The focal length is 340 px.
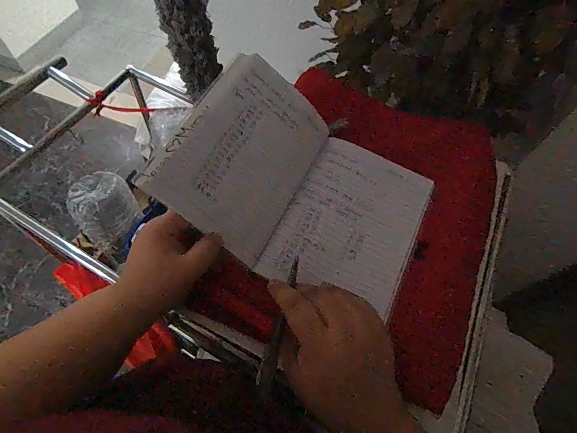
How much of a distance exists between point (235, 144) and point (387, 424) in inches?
11.82

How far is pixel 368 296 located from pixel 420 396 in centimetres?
9.7

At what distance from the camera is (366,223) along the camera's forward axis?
15.48 inches

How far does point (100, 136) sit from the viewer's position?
2.420 ft

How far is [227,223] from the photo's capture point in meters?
0.337

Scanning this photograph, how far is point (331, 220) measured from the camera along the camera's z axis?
0.388 metres

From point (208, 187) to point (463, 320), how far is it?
0.284 metres

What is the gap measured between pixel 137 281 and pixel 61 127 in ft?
1.740

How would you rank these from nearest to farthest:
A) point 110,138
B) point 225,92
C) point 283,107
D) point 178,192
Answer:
point 178,192
point 225,92
point 283,107
point 110,138

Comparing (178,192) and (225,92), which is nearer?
(178,192)

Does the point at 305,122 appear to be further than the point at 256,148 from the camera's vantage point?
Yes

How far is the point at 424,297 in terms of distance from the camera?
1.184 feet

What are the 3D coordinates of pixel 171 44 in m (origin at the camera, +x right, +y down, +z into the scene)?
(-0.198, -0.291, 0.555)

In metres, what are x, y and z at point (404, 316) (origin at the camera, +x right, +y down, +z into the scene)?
(0.115, 0.099, 0.350)

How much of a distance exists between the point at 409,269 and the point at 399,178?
0.377ft

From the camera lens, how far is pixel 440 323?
34.8 centimetres

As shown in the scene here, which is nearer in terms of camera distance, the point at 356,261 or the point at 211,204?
the point at 211,204

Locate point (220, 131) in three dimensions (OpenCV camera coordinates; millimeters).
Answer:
(-71, -87, 342)

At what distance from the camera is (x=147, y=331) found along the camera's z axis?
0.298m

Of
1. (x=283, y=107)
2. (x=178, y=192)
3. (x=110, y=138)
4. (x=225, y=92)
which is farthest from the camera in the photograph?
(x=110, y=138)

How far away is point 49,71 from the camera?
0.694 meters

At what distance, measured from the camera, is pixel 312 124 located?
41.5cm

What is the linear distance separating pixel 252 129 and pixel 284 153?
47mm
